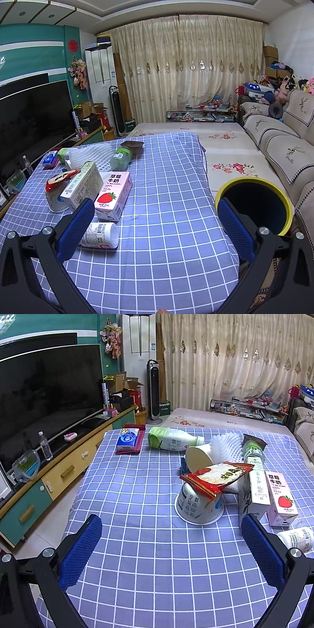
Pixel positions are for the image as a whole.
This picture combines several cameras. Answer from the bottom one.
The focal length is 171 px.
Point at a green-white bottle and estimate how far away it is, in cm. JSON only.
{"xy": [171, 439], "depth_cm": 43.7}
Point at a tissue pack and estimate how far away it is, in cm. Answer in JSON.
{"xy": [128, 439], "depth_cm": 45.7}
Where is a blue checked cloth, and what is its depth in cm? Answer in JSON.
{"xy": [143, 550], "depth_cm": 23.8}
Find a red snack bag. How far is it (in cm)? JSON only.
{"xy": [215, 478], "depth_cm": 26.2}
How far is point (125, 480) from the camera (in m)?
0.370
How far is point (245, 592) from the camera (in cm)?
17.5
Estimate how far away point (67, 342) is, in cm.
114.3
